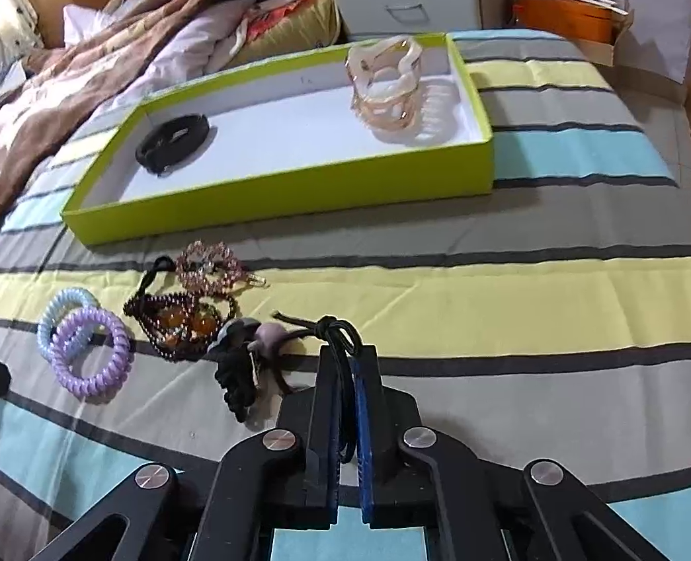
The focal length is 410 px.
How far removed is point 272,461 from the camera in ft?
0.218

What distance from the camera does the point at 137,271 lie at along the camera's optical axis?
22.3 centimetres

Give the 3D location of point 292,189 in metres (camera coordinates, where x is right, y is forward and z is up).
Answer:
(-0.027, 0.200, 0.046)

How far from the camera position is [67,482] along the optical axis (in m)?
0.148

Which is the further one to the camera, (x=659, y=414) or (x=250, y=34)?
(x=250, y=34)

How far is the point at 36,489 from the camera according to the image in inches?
5.75

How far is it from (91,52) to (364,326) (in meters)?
1.445

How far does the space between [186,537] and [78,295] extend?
21.5cm

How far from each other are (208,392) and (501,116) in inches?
9.14

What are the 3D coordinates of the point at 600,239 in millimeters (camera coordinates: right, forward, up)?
(120, 163, 18)

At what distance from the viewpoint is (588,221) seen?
17.1 cm

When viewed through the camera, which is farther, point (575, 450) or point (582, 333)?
point (582, 333)

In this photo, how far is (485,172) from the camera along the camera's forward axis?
7.26 inches

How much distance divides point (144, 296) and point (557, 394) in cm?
19.4

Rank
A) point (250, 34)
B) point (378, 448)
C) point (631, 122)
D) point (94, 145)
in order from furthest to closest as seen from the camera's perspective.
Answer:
1. point (250, 34)
2. point (94, 145)
3. point (631, 122)
4. point (378, 448)

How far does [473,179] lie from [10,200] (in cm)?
69.7

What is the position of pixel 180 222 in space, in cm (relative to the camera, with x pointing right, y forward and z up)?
(-9.7, 22.5, 3.3)

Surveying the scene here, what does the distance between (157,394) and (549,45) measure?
0.391 meters

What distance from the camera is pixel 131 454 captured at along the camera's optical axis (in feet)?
0.504

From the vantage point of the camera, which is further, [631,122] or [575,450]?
[631,122]

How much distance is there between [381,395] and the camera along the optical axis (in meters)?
0.086

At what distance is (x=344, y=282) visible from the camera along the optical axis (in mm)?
185

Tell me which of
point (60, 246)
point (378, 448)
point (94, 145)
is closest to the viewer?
point (378, 448)
